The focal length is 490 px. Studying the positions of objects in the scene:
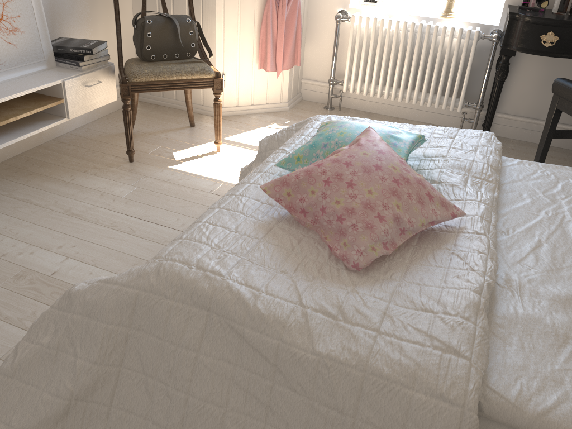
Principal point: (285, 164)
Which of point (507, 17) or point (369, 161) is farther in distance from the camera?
point (507, 17)

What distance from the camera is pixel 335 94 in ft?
11.4

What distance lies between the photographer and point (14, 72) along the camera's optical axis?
7.47 ft

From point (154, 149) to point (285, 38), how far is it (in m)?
1.13

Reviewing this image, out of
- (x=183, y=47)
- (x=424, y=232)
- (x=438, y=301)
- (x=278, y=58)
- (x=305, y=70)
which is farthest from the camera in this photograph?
(x=305, y=70)

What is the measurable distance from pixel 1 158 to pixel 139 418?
194cm

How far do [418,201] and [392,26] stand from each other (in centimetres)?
224

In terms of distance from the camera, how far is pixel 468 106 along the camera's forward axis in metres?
3.28

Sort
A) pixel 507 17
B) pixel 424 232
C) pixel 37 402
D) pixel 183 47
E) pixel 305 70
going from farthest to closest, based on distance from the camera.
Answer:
pixel 305 70 > pixel 507 17 > pixel 183 47 > pixel 424 232 > pixel 37 402

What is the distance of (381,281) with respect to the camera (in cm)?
102

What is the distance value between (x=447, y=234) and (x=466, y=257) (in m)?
0.11

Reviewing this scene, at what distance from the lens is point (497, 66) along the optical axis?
3.05 meters

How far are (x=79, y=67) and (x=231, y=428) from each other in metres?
2.03

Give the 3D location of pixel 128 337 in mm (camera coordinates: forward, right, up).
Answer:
(1017, -324, -356)

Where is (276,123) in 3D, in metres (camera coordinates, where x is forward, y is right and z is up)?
(3.22, -0.06, 0.27)

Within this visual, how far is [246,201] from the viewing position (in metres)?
1.30

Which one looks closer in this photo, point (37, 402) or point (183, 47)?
point (37, 402)

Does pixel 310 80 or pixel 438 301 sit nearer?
pixel 438 301

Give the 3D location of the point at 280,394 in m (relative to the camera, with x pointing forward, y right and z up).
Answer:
(0.90, -0.01, -0.42)

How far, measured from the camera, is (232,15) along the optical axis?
9.91ft

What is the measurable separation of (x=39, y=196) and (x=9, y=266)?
50 cm

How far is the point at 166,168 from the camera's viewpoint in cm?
254

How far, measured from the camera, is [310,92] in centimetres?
364
